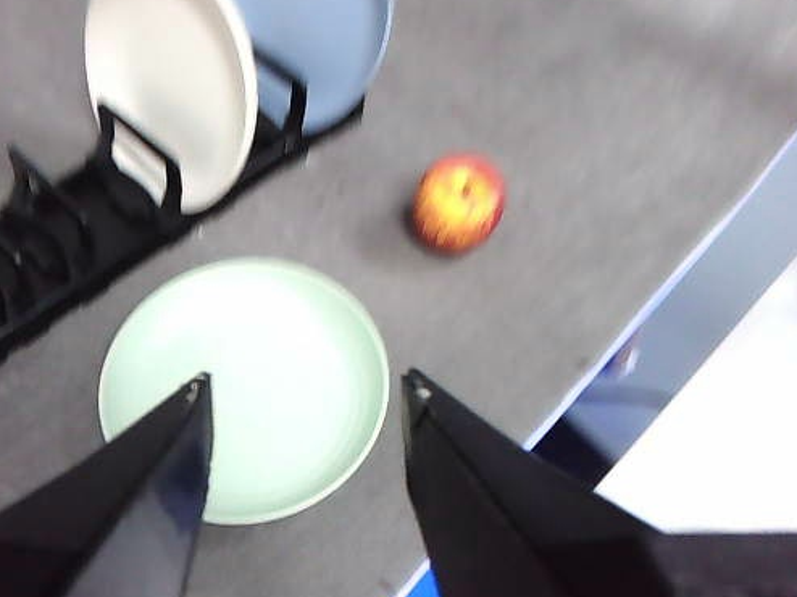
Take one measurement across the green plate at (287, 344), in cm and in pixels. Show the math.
True size ≈ 19.8 cm
Opposite edges: (147, 299), (354, 469)
Size in pixels = √((354 − 147)² + (469 − 299)²) = 268 px
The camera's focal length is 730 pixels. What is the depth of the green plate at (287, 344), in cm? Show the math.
Depth = focal length × true size ÷ size in pixels = 730 × 19.8 ÷ 268 = 53.9 cm
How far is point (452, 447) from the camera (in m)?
0.100
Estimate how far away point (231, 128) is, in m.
0.569
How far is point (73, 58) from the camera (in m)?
0.771
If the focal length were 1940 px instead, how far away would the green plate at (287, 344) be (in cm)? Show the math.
Depth = focal length × true size ÷ size in pixels = 1940 × 19.8 ÷ 268 = 143.3 cm
